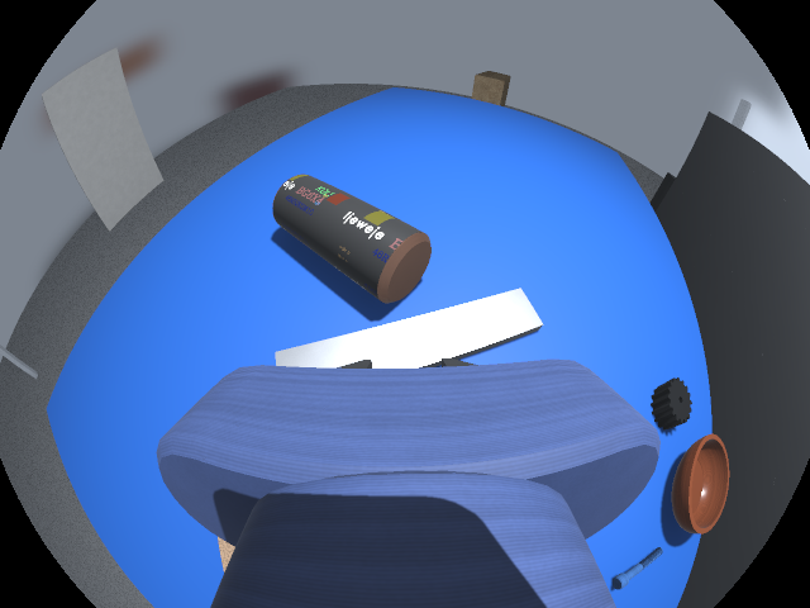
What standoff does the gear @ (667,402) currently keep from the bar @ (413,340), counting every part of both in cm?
13 cm

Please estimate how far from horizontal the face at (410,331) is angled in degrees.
0 deg

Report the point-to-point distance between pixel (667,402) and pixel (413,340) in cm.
21 cm

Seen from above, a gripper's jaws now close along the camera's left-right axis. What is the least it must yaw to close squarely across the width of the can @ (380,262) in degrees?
53 deg

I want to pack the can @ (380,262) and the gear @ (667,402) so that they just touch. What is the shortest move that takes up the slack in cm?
22 cm

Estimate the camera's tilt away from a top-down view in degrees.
34 deg

